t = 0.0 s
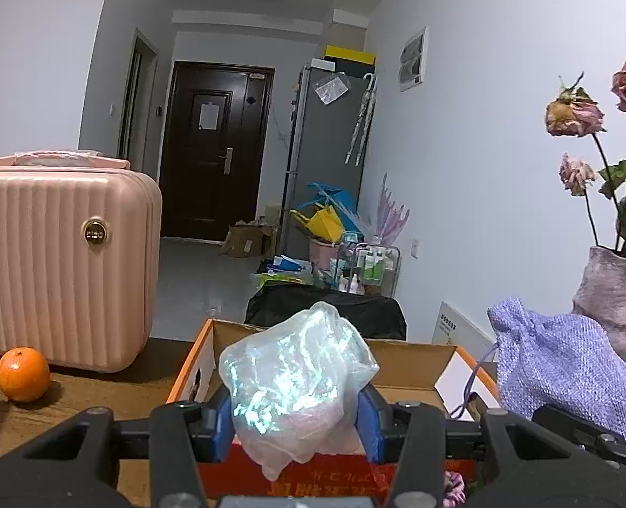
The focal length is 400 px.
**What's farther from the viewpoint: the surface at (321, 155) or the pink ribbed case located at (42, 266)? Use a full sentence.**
Of the surface at (321, 155) and the pink ribbed case located at (42, 266), the more remote from the camera is the surface at (321, 155).

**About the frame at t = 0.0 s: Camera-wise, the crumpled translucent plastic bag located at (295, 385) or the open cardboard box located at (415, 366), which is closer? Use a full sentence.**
Looking at the crumpled translucent plastic bag located at (295, 385) and the open cardboard box located at (415, 366), what sits nearer the lens is the crumpled translucent plastic bag.

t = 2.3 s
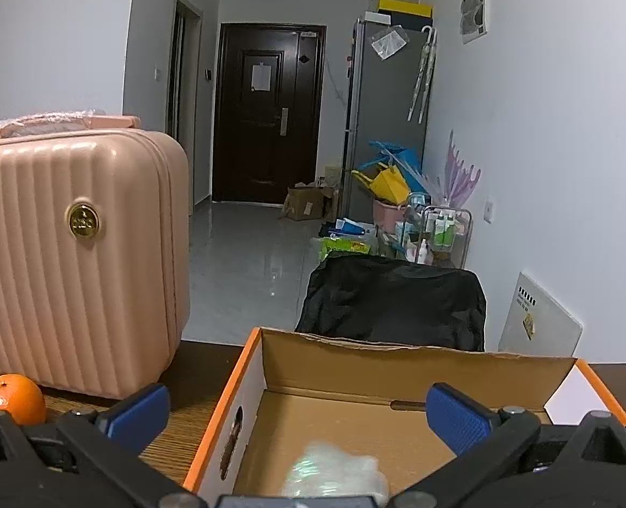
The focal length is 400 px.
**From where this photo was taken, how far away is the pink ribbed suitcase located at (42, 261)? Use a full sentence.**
Along the camera's viewing axis, the pink ribbed suitcase located at (42, 261) is 1 foot out.

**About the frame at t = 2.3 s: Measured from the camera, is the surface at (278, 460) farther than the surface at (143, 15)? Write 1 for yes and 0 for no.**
0

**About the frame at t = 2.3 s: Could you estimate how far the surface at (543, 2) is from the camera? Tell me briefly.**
The depth of the surface at (543, 2) is 4 feet.

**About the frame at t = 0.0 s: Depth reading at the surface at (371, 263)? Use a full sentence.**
By my estimate, the surface at (371, 263) is 6 feet from the camera.

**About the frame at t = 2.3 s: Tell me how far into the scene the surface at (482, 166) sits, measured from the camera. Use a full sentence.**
By my estimate, the surface at (482, 166) is 6 feet from the camera.

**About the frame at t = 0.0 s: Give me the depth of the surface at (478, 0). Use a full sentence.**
In camera coordinates, the surface at (478, 0) has a depth of 4 feet.

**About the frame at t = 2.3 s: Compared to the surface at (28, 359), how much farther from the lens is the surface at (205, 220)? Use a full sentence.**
The additional distance from the camera to the surface at (205, 220), beyond the surface at (28, 359), is 12 feet.

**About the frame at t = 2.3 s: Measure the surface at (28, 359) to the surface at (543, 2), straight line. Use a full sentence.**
The surface at (543, 2) lies at a distance from the surface at (28, 359) of about 6 feet.

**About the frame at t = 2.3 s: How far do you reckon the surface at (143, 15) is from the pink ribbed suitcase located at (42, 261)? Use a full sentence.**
Between the surface at (143, 15) and the pink ribbed suitcase located at (42, 261), the distance is 9 feet.

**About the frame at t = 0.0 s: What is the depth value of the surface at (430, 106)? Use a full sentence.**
The camera is separated from the surface at (430, 106) by 6 feet.

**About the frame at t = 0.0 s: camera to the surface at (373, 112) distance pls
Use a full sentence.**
The camera sees the surface at (373, 112) at a depth of 10 feet.

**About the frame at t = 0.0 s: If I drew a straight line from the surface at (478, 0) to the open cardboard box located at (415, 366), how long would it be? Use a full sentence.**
Going straight from the surface at (478, 0) to the open cardboard box located at (415, 366) covers 5 feet.

